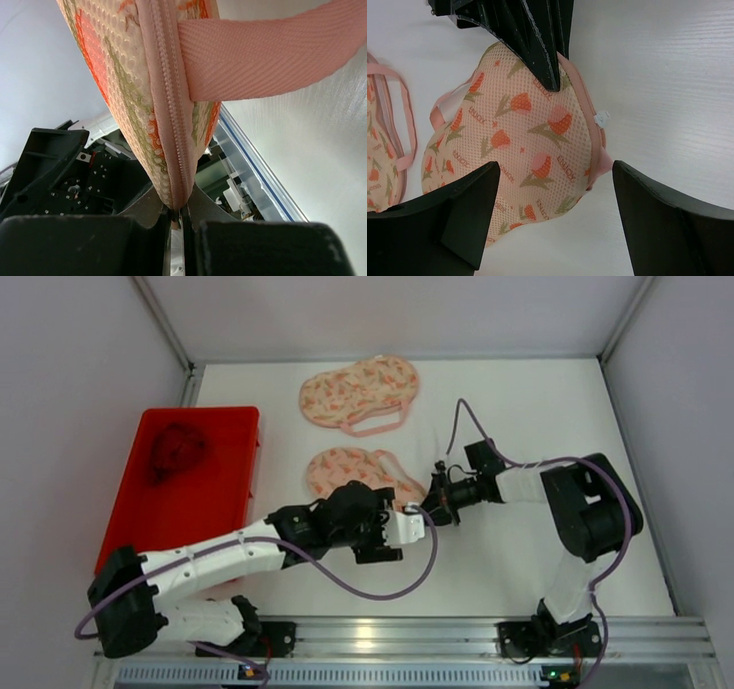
Which is more close to camera, the pink strap at (269, 51) or the surface at (125, 189)? Answer in a sentence.
Answer: The pink strap at (269, 51) is the nearer one.
How far apart are the surface at (288, 47) and the pink strap at (269, 51) in real space, point to point? Tell me briefly.
Answer: Straight line: 4 millimeters.
Of the two, the surface at (43, 149) and the bag at (123, 74), which one is farther back? Tell me briefly.
Answer: Farther: the surface at (43, 149)
